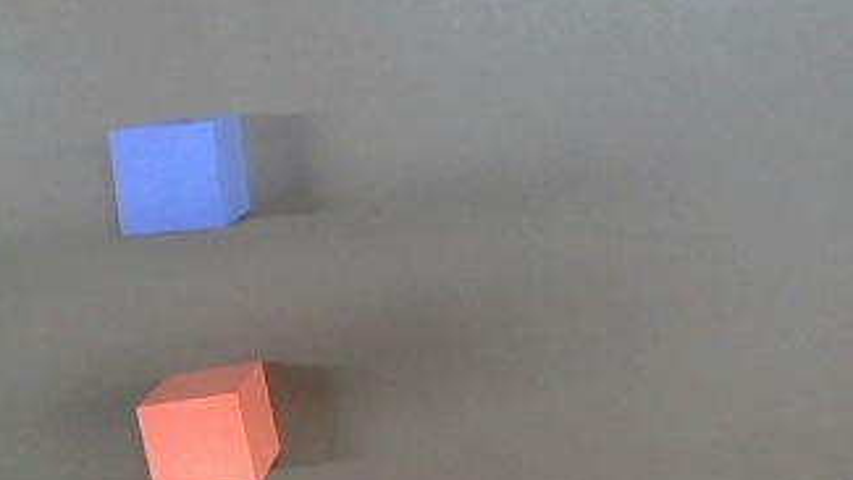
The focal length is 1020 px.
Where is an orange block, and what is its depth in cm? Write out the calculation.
Position in the image: (208, 418)
Endpoints: (142, 445), (273, 421)
Size in the image = sqrt((273 - 142)**2 + (445 - 421)**2) = 133 px
True size ~ 7.8 cm
Depth = focal length * true size / size in the image = 1020 * 7.8 / 133 = 59.8 cm
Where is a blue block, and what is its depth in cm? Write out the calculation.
Position in the image: (179, 174)
Endpoints: (174, 125), (185, 229)
Size in the image = sqrt((185 - 174)**2 + (229 - 125)**2) = 105 px
True size ~ 5.8 cm
Depth = focal length * true size / size in the image = 1020 * 5.8 / 105 = 56.3 cm
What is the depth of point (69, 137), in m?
0.63
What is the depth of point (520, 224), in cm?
61.8
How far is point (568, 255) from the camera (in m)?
0.62
